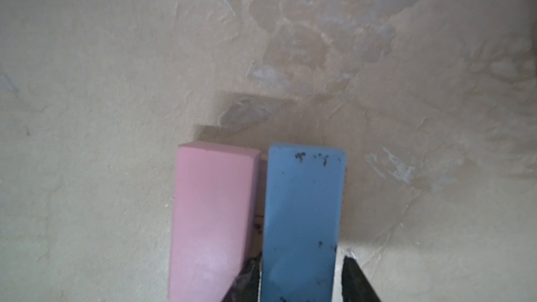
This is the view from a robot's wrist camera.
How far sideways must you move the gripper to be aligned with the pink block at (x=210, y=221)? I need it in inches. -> 1.3 to the left
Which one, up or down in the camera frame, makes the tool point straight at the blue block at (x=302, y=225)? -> up
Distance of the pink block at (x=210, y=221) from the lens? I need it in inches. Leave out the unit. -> 3.5
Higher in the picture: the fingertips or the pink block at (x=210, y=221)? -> the pink block at (x=210, y=221)
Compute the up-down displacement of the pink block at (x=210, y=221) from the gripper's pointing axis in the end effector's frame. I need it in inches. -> 0.8 up
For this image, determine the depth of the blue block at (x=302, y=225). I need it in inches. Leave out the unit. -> 3.5
